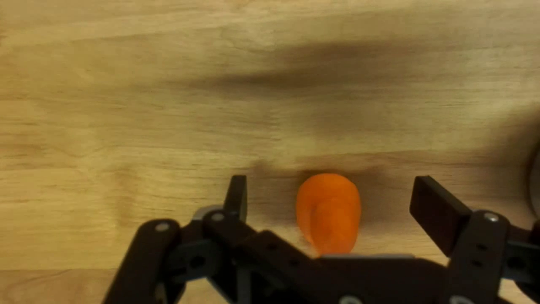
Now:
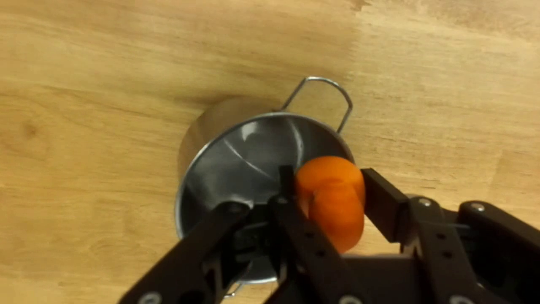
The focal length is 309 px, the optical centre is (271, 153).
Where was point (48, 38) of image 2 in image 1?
[364, 102]
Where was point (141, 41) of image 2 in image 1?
[470, 81]
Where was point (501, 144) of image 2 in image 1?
out of view
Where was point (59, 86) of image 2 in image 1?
[373, 151]
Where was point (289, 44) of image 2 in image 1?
out of view
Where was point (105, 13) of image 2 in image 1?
[429, 60]
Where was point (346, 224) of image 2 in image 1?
moved
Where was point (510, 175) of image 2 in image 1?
out of view
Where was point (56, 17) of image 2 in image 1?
[374, 78]
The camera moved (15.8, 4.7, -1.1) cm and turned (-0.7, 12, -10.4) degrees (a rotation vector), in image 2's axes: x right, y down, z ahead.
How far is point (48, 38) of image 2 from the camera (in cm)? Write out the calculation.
Match in image 1: (364, 102)
Lens distortion: small
Without the rotation = (364, 102) rotated by (0.7, -12, 10.4) degrees = (305, 112)
Parallax in x = 305 - 48 = 257 px
Pixels from centre = 305 - 271 = 34 px
Depth = (focal length × move right - pixels from centre × move ahead) / parallax = (309 × 15.8 - 34 × (-1.1)) / 257 = (4882.2 - (-37.4)) / 257 = 4919.6 / 257 = 19.1 cm
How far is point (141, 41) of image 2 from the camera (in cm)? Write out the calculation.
Match in image 1: (470, 81)
Lens distortion: small
Without the rotation = (470, 81) rotated by (0.7, -12, 10.4) degrees = (397, 113)
Parallax in x = 397 - 141 = 256 px
Pixels from centre = 397 - 271 = 126 px
Depth = (focal length × move right - pixels from centre × move ahead) / parallax = (309 × 15.8 - 126 × (-1.1)) / 256 = (4882.2 - (-138.6)) / 256 = 5020.8 / 256 = 19.6 cm
